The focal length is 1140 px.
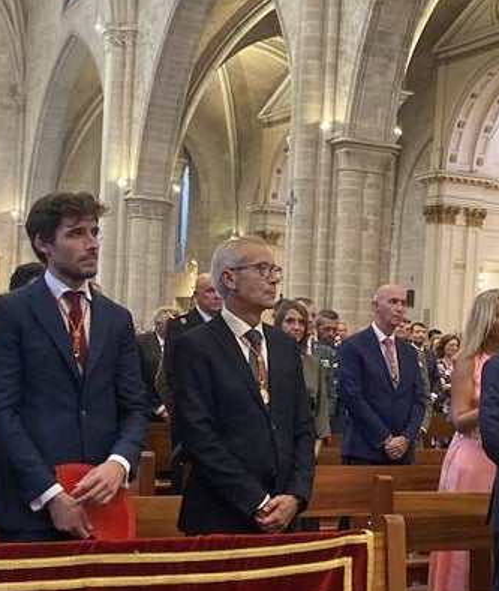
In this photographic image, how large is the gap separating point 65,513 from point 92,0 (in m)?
22.0

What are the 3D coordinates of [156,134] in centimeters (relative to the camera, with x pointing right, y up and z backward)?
(-172, 298, -2152)

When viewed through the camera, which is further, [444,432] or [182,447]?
[444,432]

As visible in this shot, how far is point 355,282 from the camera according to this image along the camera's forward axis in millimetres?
14306

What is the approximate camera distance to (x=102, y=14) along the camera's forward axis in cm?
2334

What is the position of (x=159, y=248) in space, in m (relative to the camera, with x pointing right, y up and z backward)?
(-1.71, 0.89, -21.89)

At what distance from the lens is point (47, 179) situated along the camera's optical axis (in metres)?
27.3

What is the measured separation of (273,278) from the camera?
387 cm

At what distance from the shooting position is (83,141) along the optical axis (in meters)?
30.2

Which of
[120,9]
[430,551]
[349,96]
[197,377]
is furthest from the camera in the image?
[120,9]

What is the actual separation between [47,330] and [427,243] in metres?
20.7

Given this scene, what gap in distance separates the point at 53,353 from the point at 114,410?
0.28 m

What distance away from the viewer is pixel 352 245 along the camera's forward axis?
14388mm

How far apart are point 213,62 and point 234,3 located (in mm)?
1380

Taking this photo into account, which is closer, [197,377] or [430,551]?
[197,377]

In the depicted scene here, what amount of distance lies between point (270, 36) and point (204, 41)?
2.34 meters

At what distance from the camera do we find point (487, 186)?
24208mm

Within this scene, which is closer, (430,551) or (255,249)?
(255,249)

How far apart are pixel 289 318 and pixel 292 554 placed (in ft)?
12.3

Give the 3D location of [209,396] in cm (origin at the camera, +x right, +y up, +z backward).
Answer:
(-14, -34, -386)

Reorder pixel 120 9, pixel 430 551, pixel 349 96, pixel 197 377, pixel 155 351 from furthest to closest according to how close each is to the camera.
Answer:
pixel 120 9 → pixel 349 96 → pixel 155 351 → pixel 430 551 → pixel 197 377

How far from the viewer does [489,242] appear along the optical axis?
24388 mm

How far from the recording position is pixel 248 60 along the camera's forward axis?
28.1 m
